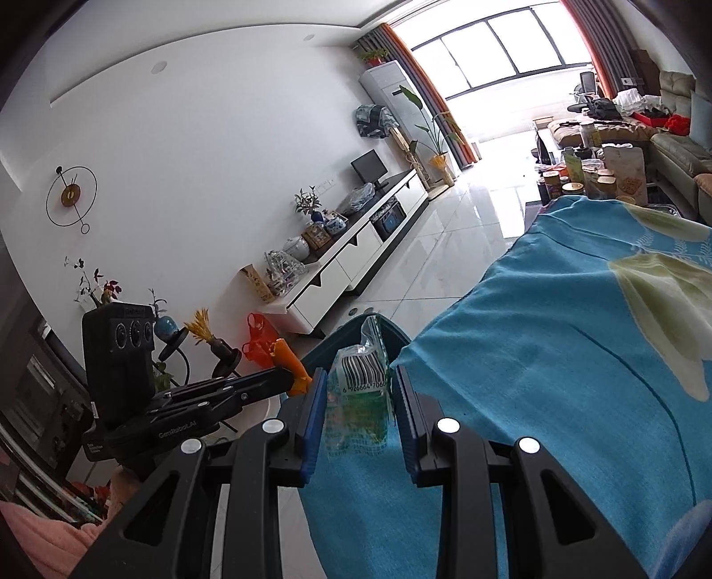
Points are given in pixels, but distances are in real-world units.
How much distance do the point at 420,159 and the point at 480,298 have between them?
10.295ft

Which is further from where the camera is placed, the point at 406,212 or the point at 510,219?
the point at 406,212

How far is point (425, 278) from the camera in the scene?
171.5 cm

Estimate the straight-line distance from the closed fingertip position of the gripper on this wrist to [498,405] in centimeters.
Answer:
9.7

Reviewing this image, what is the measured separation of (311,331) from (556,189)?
149.6 cm

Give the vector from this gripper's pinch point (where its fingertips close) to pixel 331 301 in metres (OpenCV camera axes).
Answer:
(-0.178, -0.086, 1.665)

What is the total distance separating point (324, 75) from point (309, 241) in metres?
2.074

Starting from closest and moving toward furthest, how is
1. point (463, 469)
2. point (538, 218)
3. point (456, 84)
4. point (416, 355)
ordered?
1. point (463, 469)
2. point (416, 355)
3. point (538, 218)
4. point (456, 84)

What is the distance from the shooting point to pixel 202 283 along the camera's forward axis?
5.016 feet

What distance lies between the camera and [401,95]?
2412 mm

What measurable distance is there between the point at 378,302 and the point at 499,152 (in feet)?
9.498

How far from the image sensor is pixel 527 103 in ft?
8.665

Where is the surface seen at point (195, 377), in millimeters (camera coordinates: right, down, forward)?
(-1025, 428, 1464)

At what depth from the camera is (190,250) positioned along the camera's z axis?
1.472 metres

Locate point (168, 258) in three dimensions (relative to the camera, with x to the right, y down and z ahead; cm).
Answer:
(-117.6, -30.8, 137.5)

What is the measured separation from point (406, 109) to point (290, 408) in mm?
3383

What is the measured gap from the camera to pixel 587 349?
0.450ft

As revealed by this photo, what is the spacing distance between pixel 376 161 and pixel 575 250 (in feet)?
9.013

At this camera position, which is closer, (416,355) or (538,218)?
(416,355)

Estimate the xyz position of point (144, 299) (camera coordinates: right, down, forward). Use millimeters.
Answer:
(-1281, -56, 1267)

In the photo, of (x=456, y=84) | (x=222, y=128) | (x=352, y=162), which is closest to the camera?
(x=222, y=128)

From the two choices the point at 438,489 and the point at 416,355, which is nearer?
the point at 438,489

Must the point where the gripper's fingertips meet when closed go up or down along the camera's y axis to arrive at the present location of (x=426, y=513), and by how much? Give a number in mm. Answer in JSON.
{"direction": "down", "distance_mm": 84}

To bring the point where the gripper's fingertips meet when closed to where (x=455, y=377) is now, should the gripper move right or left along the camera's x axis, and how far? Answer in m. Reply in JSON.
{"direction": "right", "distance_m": 0.070}

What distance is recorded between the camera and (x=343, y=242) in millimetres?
1876

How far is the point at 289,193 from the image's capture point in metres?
1.965

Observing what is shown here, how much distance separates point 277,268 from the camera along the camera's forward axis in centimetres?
175.5
